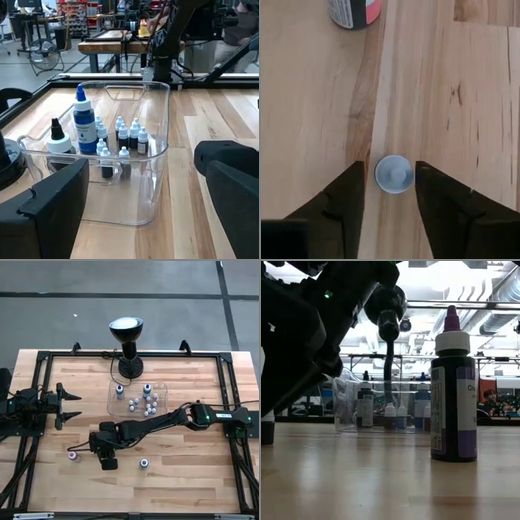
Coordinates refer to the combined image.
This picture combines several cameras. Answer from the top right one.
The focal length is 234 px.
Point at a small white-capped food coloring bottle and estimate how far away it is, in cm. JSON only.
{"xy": [393, 173], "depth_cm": 10.3}
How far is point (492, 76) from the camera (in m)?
0.145
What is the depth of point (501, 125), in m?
0.140
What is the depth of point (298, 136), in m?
0.140
